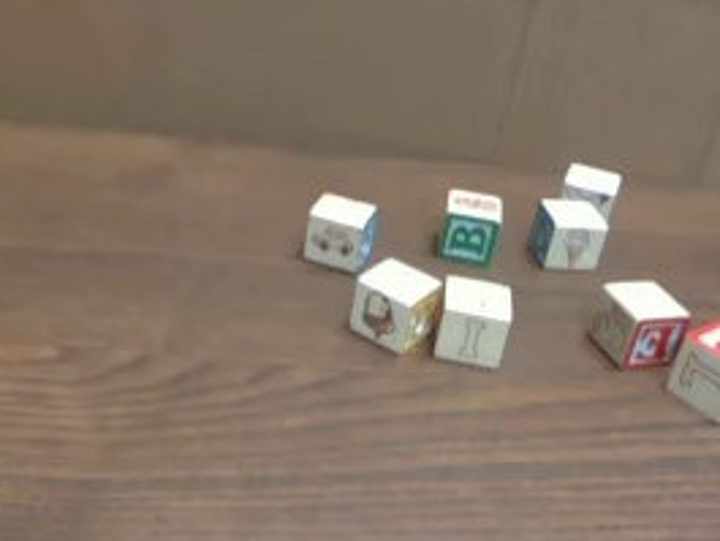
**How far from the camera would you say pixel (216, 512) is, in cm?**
31.9cm

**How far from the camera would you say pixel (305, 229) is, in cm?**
51.6cm

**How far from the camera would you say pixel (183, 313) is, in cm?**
42.2cm

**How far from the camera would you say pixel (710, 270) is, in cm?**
55.2cm

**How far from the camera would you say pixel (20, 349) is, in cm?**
37.9cm

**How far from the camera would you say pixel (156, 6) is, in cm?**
55.7cm

